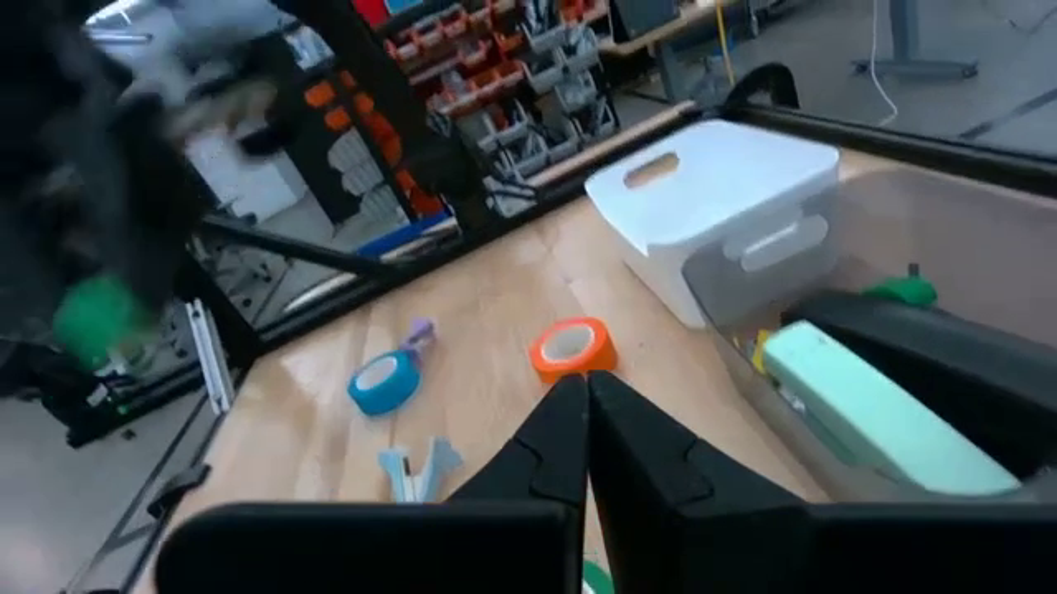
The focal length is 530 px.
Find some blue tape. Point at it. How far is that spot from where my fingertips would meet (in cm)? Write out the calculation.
Where the fingertips would meet: pixel (581, 389), depth ≈ 10.9 cm
Blue tape: pixel (383, 385), depth ≈ 46.9 cm
Ahead = object depth − fingertip depth = 46.9 − 10.9 = 36.0 cm
Right of the fingertips ≈ -13.9 cm
Down from the fingertips ≈ 5.8 cm
Straight-line distance = √(ahead² + right² + down²) = √(36.0² + (-13.9)² + 5.8²) = 39.0 cm
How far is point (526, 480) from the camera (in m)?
0.06
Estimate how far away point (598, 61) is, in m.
2.21
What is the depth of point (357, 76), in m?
0.57
